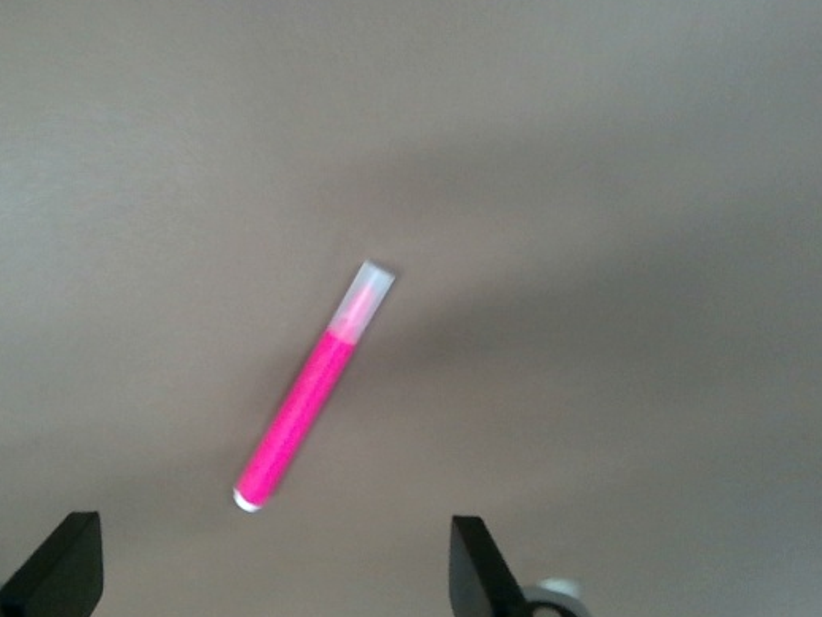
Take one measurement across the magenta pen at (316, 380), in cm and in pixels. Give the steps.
True span ≈ 13.7 cm
Edge pixels: (243, 508), (381, 268)
Span in pixels = √((381 - 243)² + (508 - 268)²) = 277 px
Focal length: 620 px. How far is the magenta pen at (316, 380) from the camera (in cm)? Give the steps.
Distance from the camera = focal length · true span / span in pixels = 620 · 13.7 / 277 = 30.7 cm
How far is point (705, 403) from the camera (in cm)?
30.0
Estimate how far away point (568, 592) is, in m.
0.323
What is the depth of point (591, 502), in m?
0.311
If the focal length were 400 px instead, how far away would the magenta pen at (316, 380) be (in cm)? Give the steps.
Distance from the camera = focal length · true span / span in pixels = 400 · 13.7 / 277 = 19.8 cm
